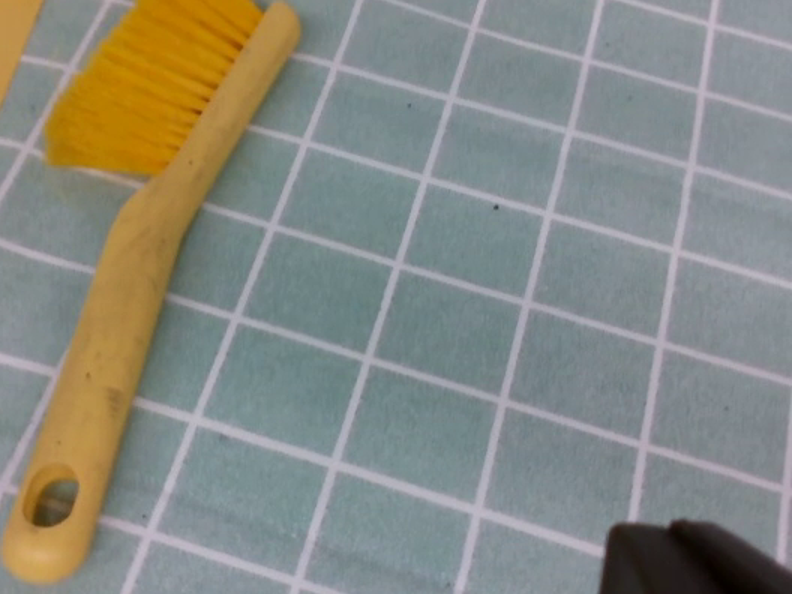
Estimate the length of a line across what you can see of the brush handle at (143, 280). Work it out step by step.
Real span ~ 19.6 cm
Edges: (22, 579), (231, 67)
Span in the image = sqrt((231 - 22)**2 + (579 - 67)**2) = 553 px
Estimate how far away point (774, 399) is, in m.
0.323
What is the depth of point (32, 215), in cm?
33.1
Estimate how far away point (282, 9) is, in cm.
35.7
